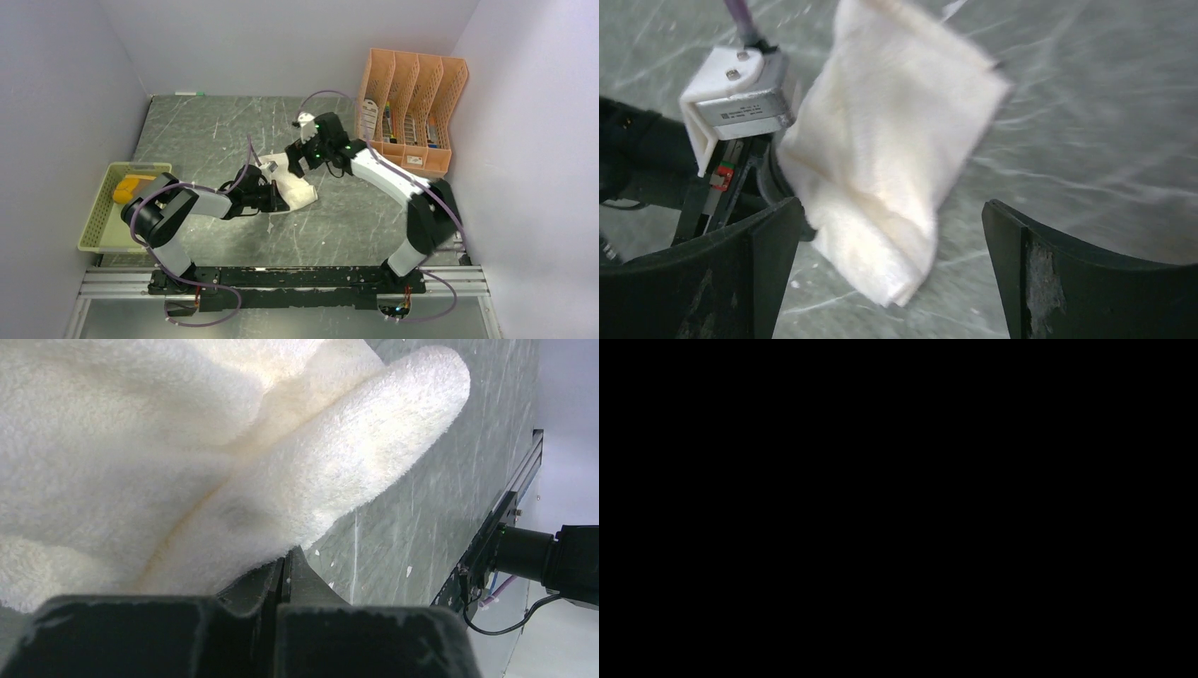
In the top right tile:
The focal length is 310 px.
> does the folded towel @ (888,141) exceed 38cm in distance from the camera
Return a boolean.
false
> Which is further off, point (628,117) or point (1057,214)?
point (1057,214)
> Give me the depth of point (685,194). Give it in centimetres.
18.5cm
